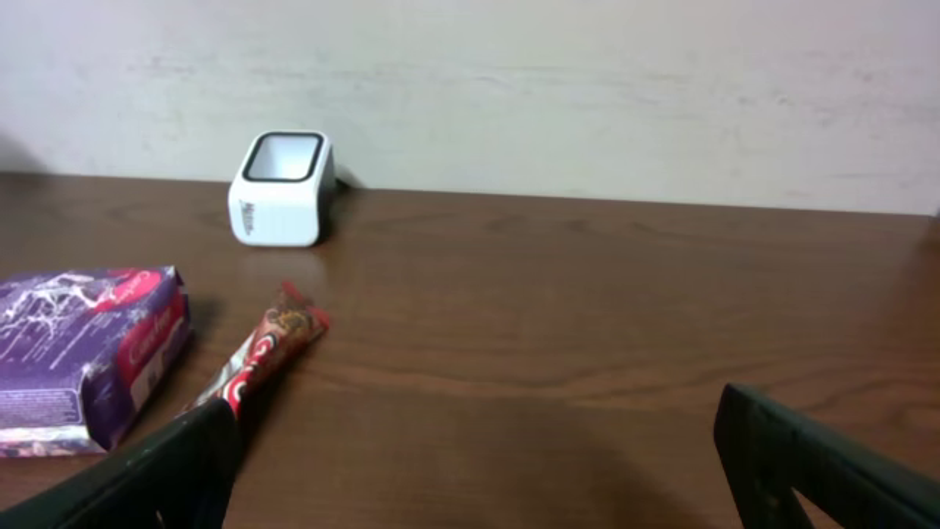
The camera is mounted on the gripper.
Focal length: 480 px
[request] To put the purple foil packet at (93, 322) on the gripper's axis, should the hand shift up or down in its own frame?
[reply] down
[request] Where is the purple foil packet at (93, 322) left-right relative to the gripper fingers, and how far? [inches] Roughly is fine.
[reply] left 9 in
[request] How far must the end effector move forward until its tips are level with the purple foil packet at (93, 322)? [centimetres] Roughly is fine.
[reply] around 17 cm
